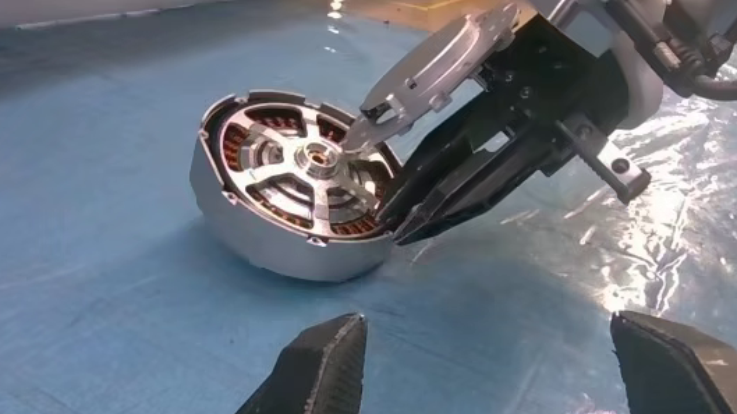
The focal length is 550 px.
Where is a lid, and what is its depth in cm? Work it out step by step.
Position in the image: (436, 67)
Edge pixels: (351, 151), (502, 4)
Span in the image = √((502 - 351)² + (151 - 4)²) = 211 px
Physical span ≈ 7.7 cm
Depth = focal length · physical span / span in the image = 550 · 7.7 / 211 = 20.1 cm
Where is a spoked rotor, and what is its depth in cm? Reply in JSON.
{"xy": [303, 167], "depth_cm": 22.5}
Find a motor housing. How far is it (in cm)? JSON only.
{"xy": [290, 193], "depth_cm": 22.0}
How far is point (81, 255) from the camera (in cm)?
23.0
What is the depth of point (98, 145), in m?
0.317
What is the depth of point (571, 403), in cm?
18.2
